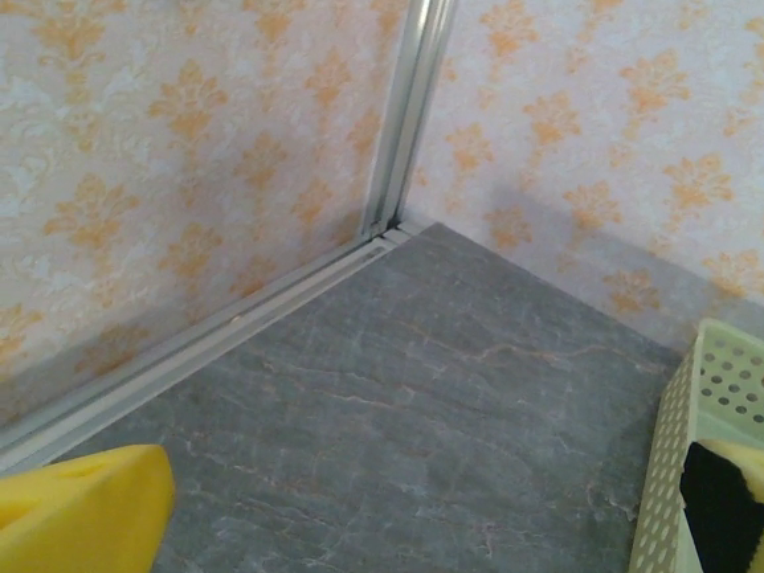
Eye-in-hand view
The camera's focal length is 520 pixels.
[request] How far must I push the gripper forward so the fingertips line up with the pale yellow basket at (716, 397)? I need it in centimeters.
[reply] 28.8
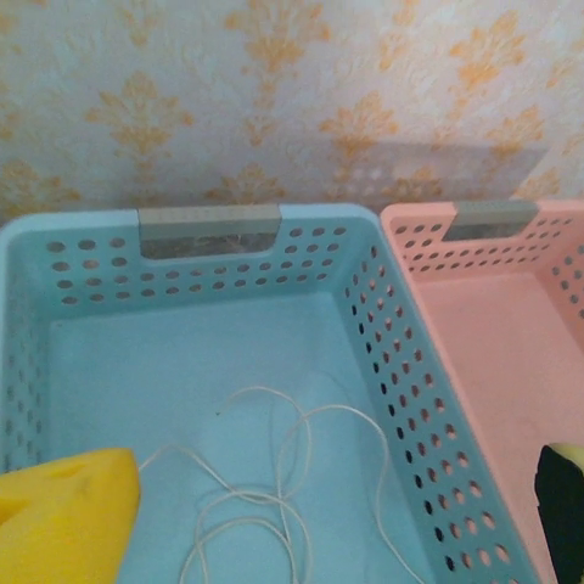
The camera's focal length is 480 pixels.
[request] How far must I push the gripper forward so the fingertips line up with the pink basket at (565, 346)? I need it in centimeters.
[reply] 27.6
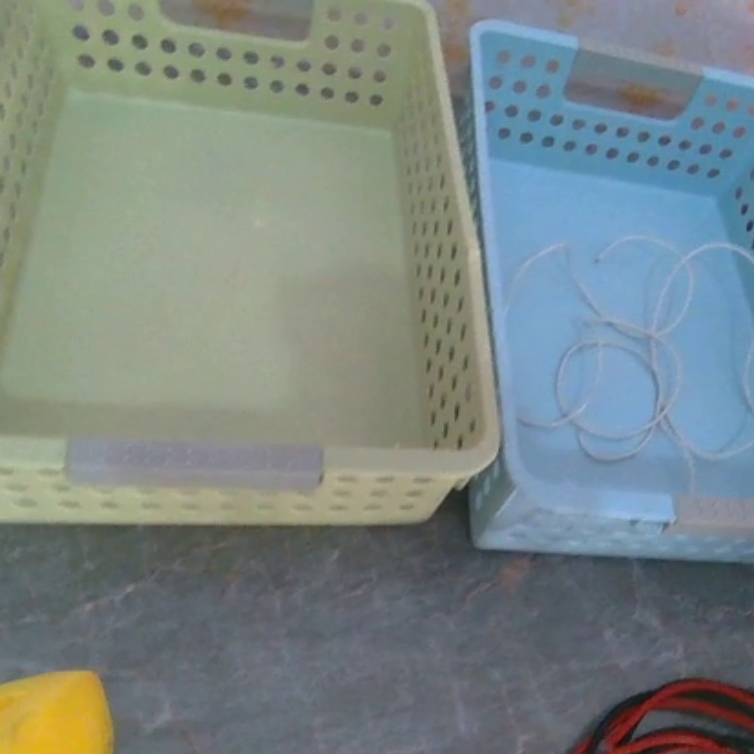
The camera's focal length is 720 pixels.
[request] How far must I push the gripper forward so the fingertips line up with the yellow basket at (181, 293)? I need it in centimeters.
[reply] 28.2
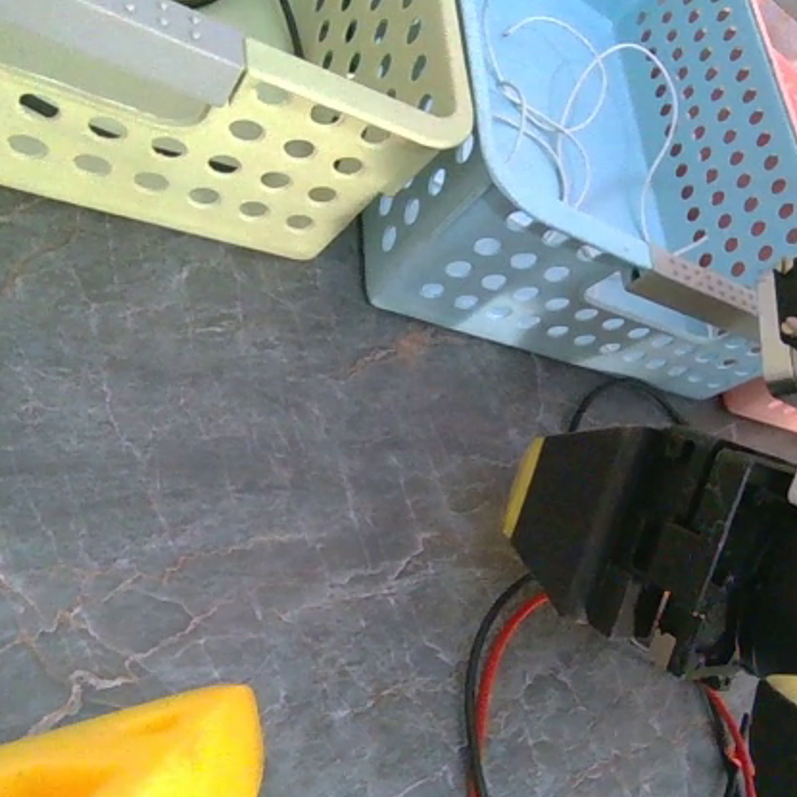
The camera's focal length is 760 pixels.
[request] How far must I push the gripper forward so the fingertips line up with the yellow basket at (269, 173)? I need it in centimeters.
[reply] 15.0
